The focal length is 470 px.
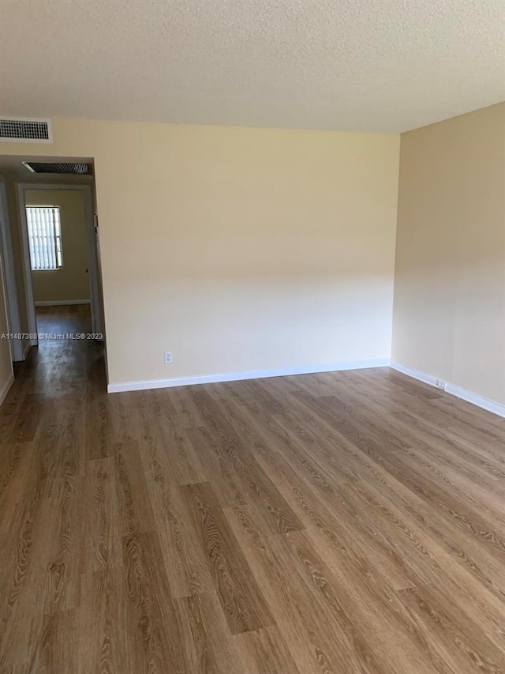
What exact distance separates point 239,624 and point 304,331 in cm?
345

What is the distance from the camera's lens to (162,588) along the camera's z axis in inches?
78.0

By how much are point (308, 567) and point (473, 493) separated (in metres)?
1.20

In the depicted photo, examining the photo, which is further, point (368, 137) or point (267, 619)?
point (368, 137)

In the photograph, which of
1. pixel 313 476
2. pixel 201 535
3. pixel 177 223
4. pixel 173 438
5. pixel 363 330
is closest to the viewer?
pixel 201 535

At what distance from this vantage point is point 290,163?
4.58 m

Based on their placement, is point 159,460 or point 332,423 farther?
point 332,423

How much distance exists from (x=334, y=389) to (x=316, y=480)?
1.80 metres

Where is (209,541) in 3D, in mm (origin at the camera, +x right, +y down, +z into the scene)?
(-211, 1002, 2287)

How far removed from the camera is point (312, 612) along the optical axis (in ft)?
6.07

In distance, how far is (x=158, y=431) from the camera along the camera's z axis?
3596mm

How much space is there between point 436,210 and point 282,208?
1465mm

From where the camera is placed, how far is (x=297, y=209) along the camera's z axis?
4699mm

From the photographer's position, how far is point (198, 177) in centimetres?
436

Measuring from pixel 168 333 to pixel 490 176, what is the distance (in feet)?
10.3

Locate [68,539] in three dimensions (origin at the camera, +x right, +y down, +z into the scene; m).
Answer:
(-0.91, 1.00, 2.30)

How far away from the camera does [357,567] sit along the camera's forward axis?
211 cm

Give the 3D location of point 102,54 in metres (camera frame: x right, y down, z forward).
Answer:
(-0.82, -1.54, 2.56)

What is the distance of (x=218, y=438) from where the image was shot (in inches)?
137

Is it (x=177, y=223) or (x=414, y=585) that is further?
(x=177, y=223)

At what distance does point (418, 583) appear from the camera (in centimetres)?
201

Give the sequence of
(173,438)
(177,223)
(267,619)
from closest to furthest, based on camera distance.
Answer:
(267,619) < (173,438) < (177,223)

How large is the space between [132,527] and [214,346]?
2509 millimetres
